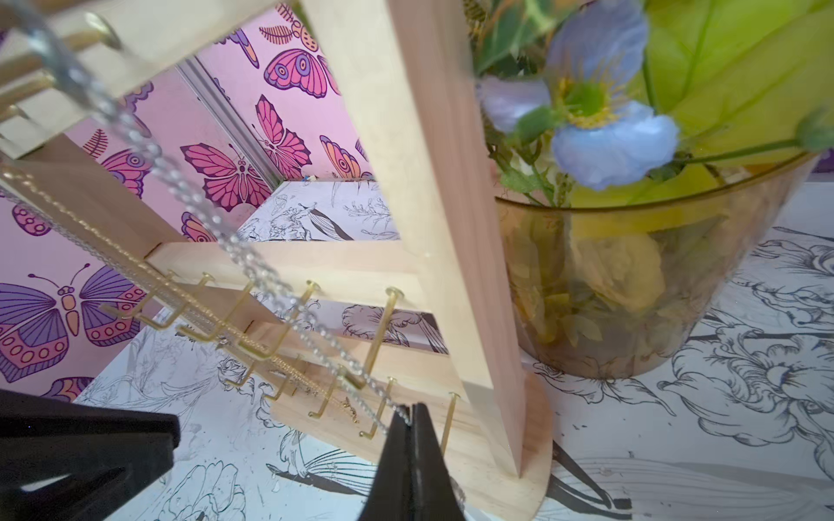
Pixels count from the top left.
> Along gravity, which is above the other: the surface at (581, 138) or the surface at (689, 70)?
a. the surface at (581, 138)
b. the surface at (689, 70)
a
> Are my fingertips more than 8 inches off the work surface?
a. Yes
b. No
b
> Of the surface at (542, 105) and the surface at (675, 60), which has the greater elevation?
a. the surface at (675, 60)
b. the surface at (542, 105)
b
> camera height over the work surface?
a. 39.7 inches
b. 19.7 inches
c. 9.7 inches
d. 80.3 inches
c
